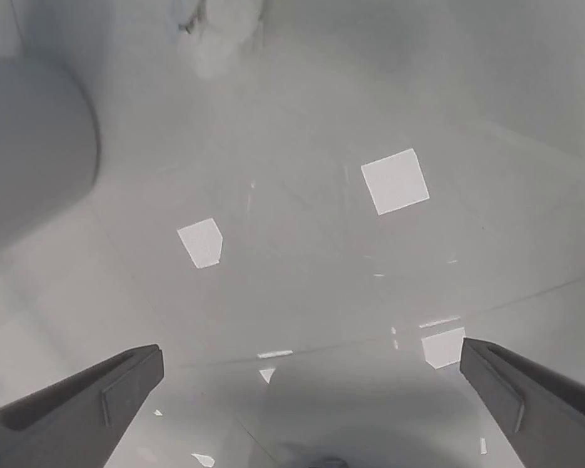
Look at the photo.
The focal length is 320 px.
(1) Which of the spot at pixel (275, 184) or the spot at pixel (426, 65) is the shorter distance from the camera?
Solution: spot at pixel (426, 65)
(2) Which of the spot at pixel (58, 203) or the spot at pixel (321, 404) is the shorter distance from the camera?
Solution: spot at pixel (58, 203)
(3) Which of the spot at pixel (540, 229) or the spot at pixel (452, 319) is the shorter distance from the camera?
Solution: spot at pixel (540, 229)
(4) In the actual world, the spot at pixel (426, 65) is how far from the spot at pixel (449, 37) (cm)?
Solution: 2.8
